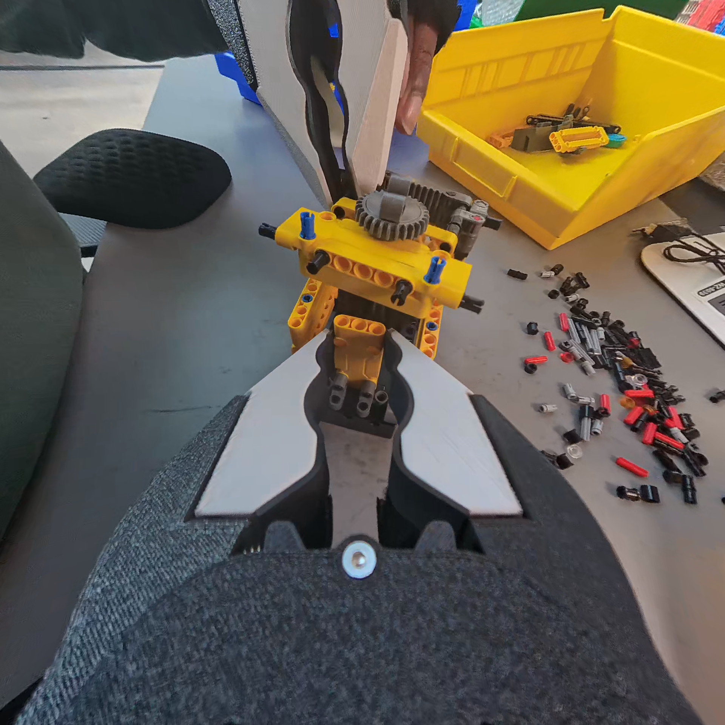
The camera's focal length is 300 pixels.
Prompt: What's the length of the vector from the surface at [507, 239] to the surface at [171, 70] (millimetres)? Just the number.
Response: 569

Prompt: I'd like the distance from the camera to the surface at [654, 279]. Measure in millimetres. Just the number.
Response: 276

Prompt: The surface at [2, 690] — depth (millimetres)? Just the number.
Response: 129

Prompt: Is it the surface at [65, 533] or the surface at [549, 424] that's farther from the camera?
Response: surface at [549, 424]

